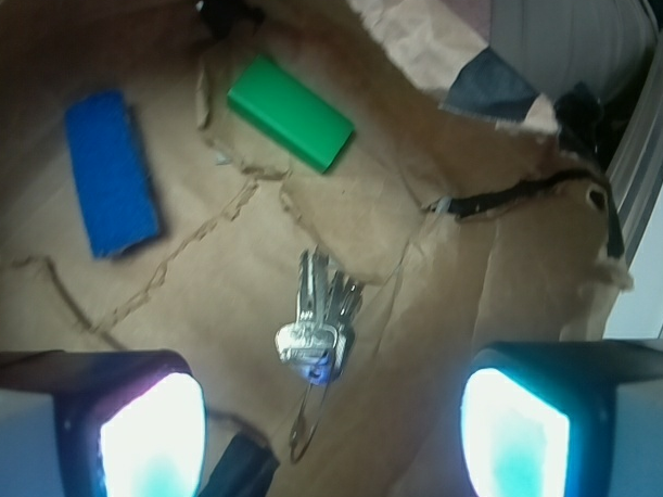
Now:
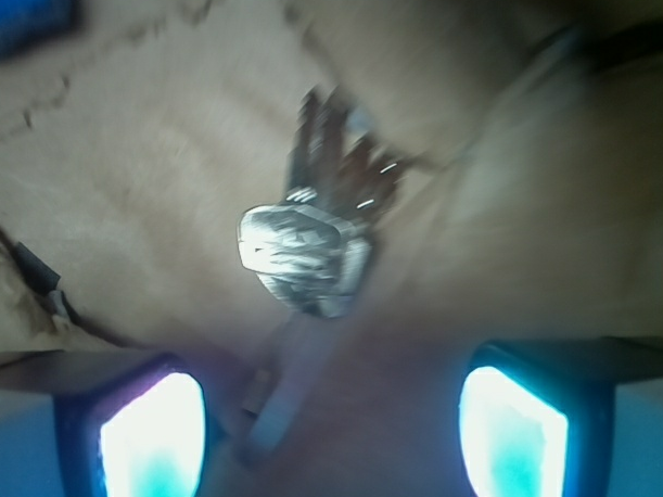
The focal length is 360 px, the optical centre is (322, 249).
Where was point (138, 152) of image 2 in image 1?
[211, 304]
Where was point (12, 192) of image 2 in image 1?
[142, 339]
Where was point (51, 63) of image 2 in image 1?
[151, 258]
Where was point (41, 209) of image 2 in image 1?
[161, 346]
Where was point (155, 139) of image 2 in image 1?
[220, 295]
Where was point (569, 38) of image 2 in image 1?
[444, 203]
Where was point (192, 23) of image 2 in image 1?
[231, 220]
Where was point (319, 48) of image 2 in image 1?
[304, 224]
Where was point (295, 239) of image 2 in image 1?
[306, 342]
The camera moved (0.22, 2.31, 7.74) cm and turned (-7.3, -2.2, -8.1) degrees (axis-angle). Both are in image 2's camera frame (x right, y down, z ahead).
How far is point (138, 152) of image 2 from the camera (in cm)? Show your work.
In image 1: (211, 304)
Lens distortion: small
Corrected for the turn = (211, 304) rotated by (7.3, 2.2, 8.1) degrees = (224, 243)
Disparity in y = 243 − 152 = 91 px
Pixels from centre = 243 − 249 = -6 px
Depth = (focal length × move down − pixels from centre × move ahead) / disparity = (360 × 2.31 − (-6) × 7.74) / 91 = (831.6 − (-46.44)) / 91 = 878.04 / 91 = 9.6 cm
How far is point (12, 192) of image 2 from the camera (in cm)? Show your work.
In image 1: (142, 339)
Lens distortion: too large to triangulate
Estimated depth ≈ 8.6 cm
